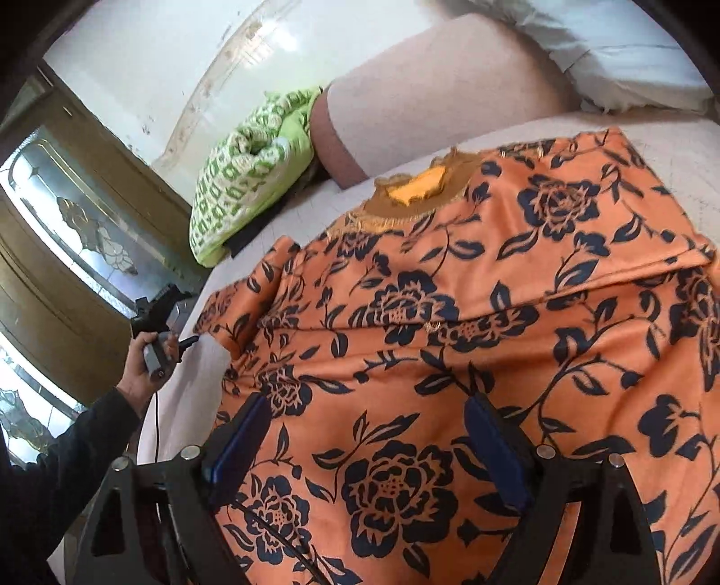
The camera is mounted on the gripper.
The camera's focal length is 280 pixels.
The spot at pixel x=288, y=195 is less than 130 cm from camera, true? Write 1 for yes and 0 for no.
=> 1
Along the viewing direction, how far away is the green blanket near x=239, y=180?
=> approx. 49.0 cm
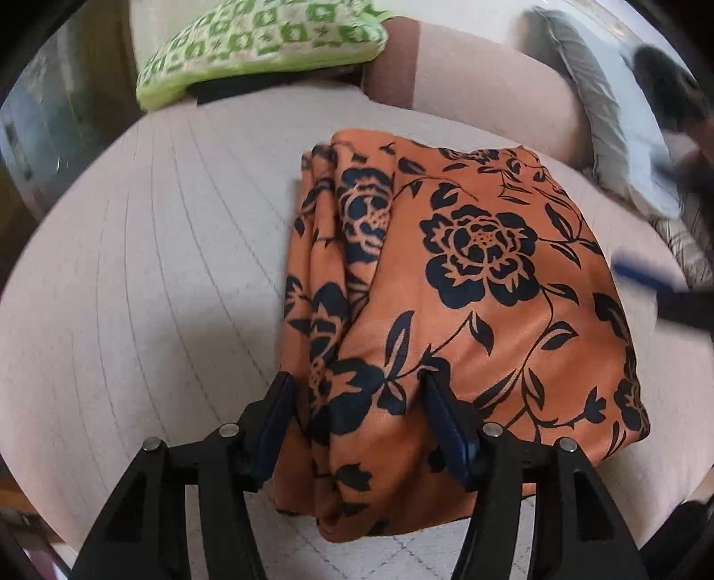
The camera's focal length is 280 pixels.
The spot at pixel x=216, y=290 is less than 9 cm from camera, true? Write 1 for yes and 0 for no.
=> 0
Along the viewing direction, how far away is the orange garment near x=469, y=285?
=> approx. 12.1 cm
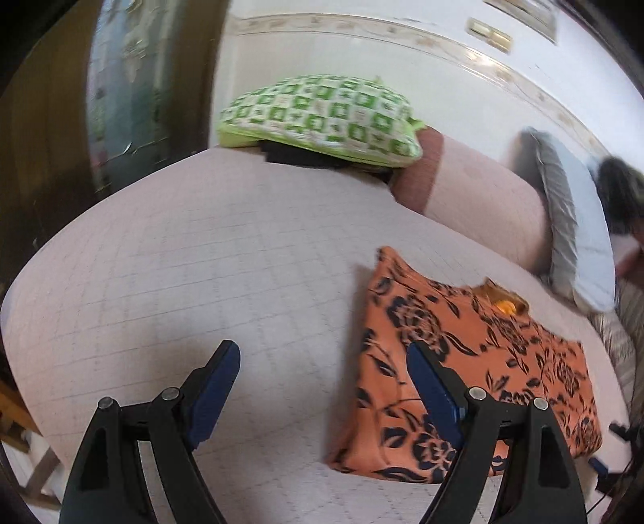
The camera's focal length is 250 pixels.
The pale pink quilted bed near x=226, y=258 is less than 13 cm from camera, true? Write 1 for yes and 0 for no.
=> 0
Along the viewing direction, how far away is the spot at pixel x=419, y=418?
=> approx. 16.3 cm
